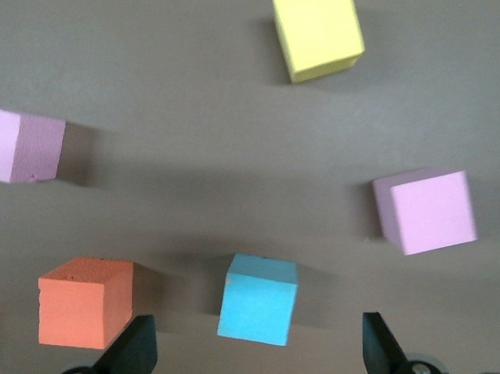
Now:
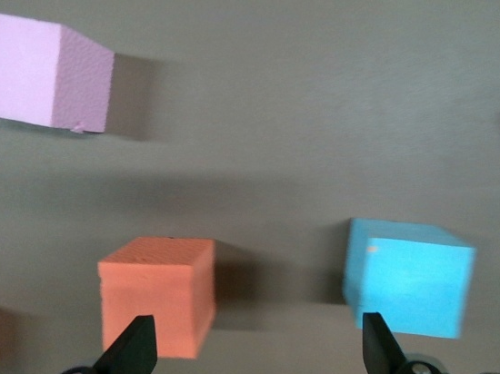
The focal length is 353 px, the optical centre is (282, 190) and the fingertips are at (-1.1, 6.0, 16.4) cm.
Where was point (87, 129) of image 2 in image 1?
[40, 178]
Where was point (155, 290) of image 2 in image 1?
[77, 300]
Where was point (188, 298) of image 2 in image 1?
[101, 306]
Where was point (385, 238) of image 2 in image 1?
[237, 274]
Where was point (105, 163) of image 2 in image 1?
[55, 201]
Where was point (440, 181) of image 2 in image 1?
[301, 230]
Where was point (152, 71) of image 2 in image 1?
[94, 136]
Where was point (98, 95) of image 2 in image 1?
[50, 154]
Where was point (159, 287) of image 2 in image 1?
[80, 298]
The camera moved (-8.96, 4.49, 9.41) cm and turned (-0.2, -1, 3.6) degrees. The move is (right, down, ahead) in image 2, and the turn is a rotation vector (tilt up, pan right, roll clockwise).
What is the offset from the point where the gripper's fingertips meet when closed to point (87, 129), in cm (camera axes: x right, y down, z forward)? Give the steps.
Same point in image 1: (40, 178)
Lens distortion: small
Corrected for the turn = (40, 178) rotated by (0.2, 1, -3.6) degrees = (49, 192)
Disparity in y = 192 - 129 = 63 px
Pixels from centre = 192 - 190 = 2 px
Depth = (focal length · move down - pixels from centre · move ahead) / disparity = (353 · 4.49 - 2 · 9.41) / 63 = (1584.97 - 18.82) / 63 = 1566.15 / 63 = 24.9 cm
Right of the camera ≈ -14.0 cm
Down from the camera ≈ -4.3 cm
From the fingertips = (right, down, depth) - fingertips = (-14.0, -4.3, 24.9) - (-1.1, 6.0, 16.4) = (-12.9, -10.3, 8.5) cm
Is that point where the fingertips would close? no
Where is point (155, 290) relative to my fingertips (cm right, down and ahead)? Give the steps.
Same point in image 1: (77, 300)
Lens distortion: small
Corrected for the turn = (77, 300) rotated by (0.2, 1, -3.6) degrees = (93, 310)
Disparity in x = 93 - 155 = -62 px
Pixels from centre = 93 - 282 = -189 px
Depth = (focal length · move right - pixels from centre · move ahead) / disparity = (353 · (-8.96) - (-189) · 9.41) / (-62) = (-3162.88 - (-1778.49)) / (-62) = -1384.39 / (-62) = 22.3 cm
Right of the camera = (x - centre x) · depth / focal length = (155 - 282) · 22.3 / 353 = -8.0 cm
Down from the camera = (y - centre y) · depth / focal length = (290 - 190) · 22.3 / 353 = 6.3 cm
From the fingertips = (right, down, depth) - fingertips = (-8.0, 6.3, 22.3) - (-1.1, 6.0, 16.4) = (-6.9, 0.3, 5.9) cm
Is that point where the fingertips would close? no
